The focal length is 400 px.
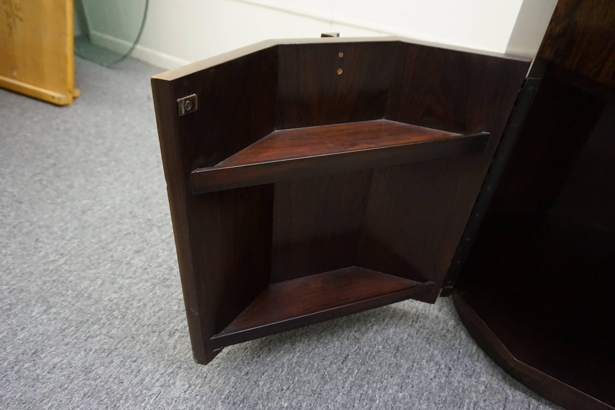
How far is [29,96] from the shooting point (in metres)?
1.83

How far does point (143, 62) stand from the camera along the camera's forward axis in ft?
7.42

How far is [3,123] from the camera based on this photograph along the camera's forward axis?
5.37 feet

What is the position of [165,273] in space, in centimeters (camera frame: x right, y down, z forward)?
(-39, 19, 112)

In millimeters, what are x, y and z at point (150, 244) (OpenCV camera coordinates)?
(-470, 118, 1201)

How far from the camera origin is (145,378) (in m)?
0.86

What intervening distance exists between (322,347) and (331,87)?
1.96 feet

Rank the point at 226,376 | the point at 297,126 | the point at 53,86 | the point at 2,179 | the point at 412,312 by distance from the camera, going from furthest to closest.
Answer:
the point at 53,86 → the point at 2,179 → the point at 412,312 → the point at 226,376 → the point at 297,126

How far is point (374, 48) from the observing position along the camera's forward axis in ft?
2.27

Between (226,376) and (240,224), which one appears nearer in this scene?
(240,224)

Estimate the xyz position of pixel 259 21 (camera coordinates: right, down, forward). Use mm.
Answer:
(-204, -785, 1716)

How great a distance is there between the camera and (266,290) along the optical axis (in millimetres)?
891

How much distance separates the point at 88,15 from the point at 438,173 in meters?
2.23

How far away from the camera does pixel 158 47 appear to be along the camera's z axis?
2.15 metres

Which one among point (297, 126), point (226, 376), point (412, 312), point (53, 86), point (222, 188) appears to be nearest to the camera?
point (222, 188)

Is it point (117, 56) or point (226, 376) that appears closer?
point (226, 376)

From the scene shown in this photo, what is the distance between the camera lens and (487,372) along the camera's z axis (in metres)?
0.93

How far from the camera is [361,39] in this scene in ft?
2.24

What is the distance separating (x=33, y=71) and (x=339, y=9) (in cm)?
138

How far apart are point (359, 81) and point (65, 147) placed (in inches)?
52.4

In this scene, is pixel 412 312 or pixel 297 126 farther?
pixel 412 312

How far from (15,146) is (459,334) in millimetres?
1672

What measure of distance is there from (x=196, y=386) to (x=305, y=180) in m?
0.50
